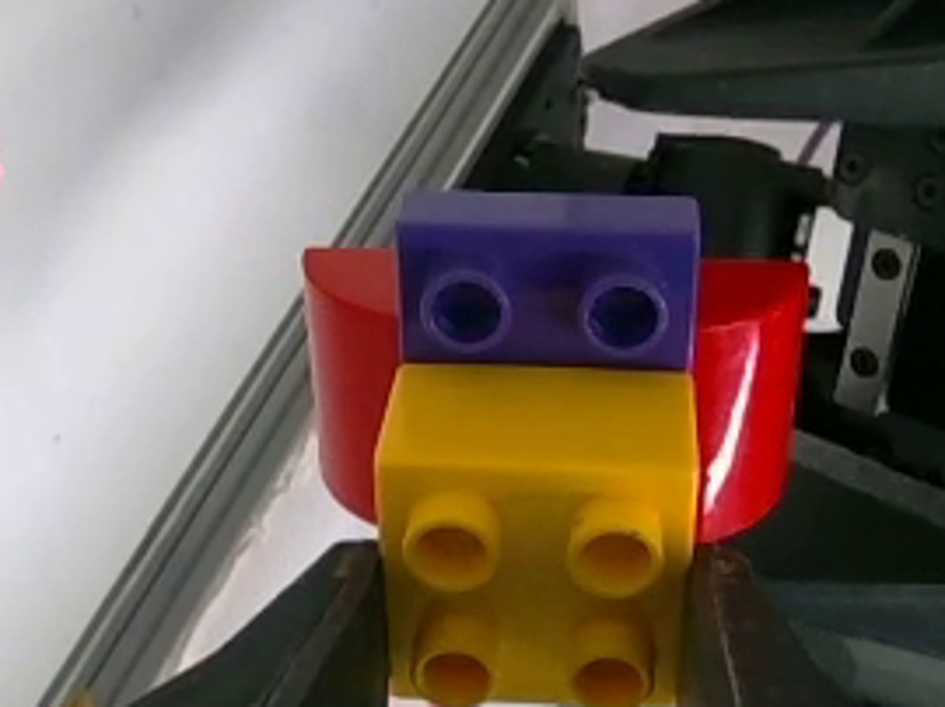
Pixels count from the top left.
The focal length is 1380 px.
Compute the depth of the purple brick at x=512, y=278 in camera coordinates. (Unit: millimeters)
142
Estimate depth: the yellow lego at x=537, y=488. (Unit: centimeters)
13.3
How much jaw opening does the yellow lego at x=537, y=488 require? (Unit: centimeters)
3.1
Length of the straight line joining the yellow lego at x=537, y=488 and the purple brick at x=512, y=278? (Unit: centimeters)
2.3
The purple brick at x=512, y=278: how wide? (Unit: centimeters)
1.8
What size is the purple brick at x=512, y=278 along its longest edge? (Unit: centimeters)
3.1
